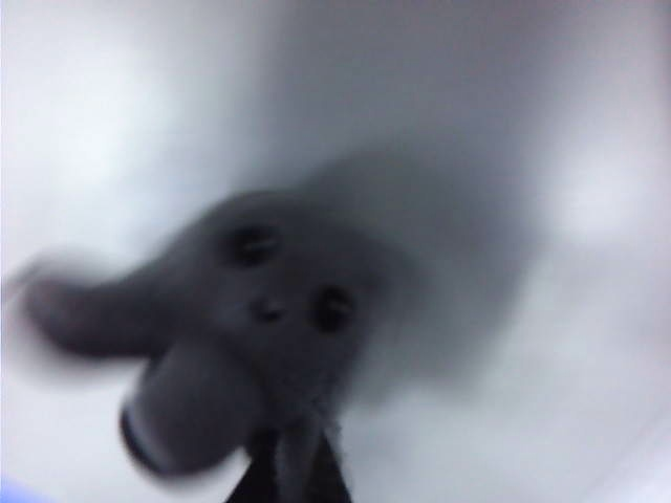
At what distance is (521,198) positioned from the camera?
112mm

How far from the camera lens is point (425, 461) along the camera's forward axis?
14.5 centimetres

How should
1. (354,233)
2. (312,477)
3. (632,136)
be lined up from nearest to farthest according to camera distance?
(312,477) < (632,136) < (354,233)

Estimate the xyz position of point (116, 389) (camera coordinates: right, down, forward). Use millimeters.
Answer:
(-80, 49, 170)

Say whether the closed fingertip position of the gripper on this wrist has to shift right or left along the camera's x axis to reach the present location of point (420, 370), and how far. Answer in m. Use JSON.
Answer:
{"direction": "right", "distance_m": 0.031}

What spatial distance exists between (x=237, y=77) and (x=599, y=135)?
85mm

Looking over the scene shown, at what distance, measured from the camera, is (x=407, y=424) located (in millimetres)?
142

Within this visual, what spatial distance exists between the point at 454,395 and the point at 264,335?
0.194ft

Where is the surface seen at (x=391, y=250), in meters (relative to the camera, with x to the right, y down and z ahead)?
(0.013, 0.000, 0.124)

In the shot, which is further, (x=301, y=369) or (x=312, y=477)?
(x=301, y=369)

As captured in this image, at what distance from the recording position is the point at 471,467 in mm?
141

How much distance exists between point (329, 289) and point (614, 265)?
0.221 feet

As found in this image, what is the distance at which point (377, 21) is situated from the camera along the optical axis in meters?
0.11

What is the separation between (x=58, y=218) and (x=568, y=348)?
0.15 m

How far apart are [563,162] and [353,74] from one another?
52mm

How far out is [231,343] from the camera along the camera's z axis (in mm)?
106

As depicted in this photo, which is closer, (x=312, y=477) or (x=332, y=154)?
(x=312, y=477)

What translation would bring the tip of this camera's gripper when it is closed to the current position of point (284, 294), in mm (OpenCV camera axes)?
(-5, -26, 21)

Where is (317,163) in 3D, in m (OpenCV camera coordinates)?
(-0.006, -0.022, 0.122)

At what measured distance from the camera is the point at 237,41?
0.12m

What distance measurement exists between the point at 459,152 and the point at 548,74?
2.4 cm

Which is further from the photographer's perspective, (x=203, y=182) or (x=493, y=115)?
(x=203, y=182)

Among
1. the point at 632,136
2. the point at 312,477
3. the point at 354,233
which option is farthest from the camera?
the point at 354,233

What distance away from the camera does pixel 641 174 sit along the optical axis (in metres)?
0.10

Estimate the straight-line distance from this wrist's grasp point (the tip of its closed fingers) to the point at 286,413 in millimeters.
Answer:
9

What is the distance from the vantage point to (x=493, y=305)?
12.2 centimetres

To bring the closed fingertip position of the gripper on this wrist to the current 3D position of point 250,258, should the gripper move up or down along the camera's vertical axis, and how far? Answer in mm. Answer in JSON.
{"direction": "up", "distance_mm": 35}
